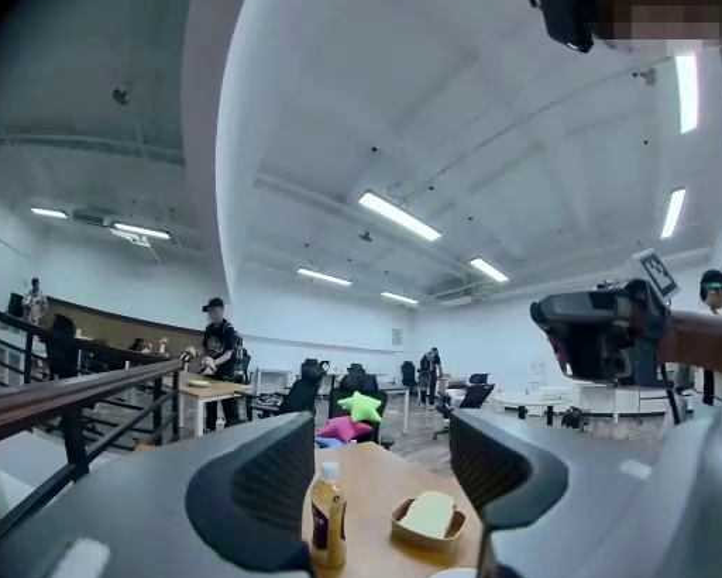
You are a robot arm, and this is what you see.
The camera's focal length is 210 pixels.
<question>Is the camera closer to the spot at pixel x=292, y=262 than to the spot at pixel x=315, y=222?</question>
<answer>No</answer>
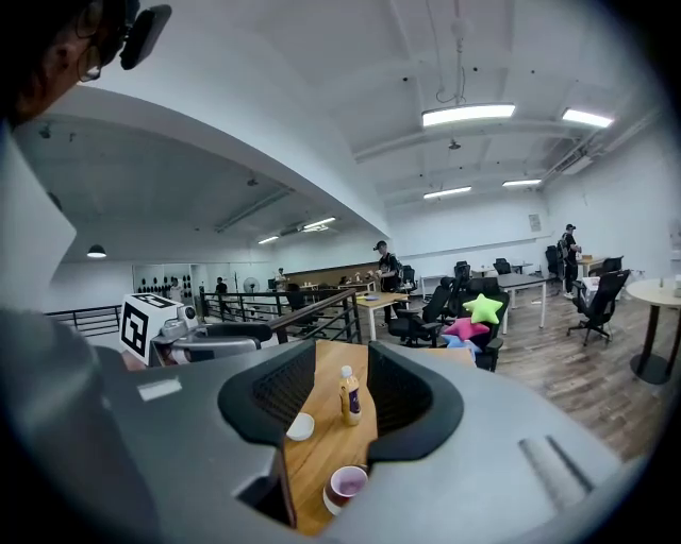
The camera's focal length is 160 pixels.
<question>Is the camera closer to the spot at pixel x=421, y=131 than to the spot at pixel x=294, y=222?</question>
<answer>Yes</answer>
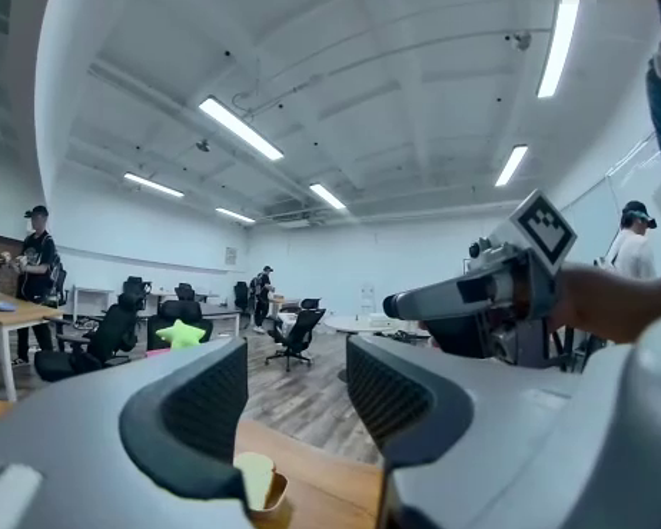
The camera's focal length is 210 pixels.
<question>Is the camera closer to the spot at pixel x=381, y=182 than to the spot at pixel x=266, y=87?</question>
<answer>No</answer>
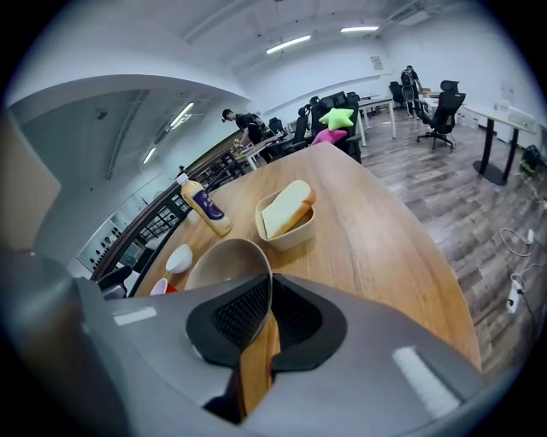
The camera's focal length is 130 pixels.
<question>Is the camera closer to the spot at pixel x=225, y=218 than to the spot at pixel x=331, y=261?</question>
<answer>No</answer>
